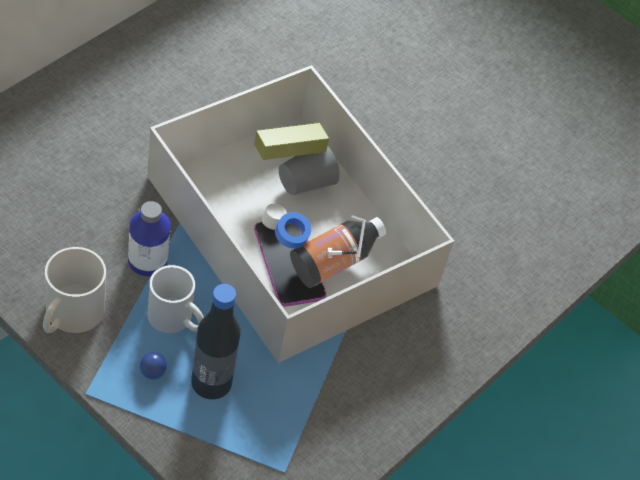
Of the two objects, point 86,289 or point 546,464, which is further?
point 546,464

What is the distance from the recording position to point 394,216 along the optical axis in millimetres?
2309

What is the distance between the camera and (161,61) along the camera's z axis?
249.0 centimetres

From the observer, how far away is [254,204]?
2.325 m

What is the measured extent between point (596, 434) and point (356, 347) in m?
1.003

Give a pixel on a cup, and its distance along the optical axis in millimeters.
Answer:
(309,172), 2300 millimeters

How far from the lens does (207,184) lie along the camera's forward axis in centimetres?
233.6

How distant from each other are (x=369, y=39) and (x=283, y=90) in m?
0.294

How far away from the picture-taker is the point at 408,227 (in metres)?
2.284

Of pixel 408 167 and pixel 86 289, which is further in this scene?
pixel 408 167

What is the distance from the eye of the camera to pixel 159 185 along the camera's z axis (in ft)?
7.549

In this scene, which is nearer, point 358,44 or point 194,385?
point 194,385

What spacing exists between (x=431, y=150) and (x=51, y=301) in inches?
28.30

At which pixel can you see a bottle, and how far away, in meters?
(216, 346), 1.992 meters

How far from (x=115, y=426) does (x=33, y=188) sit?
447 mm

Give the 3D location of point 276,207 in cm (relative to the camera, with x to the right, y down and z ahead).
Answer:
(-6.9, -5.1, 228.4)

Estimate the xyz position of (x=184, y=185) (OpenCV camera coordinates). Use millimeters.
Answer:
(-207, -83, 2208)

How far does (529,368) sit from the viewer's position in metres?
3.093

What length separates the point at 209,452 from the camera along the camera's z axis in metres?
2.056
